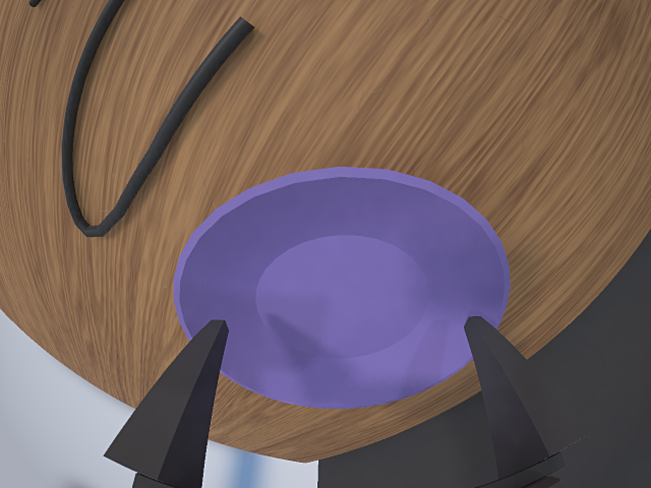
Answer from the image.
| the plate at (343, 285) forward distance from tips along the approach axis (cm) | 2.3 |
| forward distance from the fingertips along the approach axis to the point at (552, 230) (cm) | 2.6 |
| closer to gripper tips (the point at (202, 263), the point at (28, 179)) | point at (202, 263) |
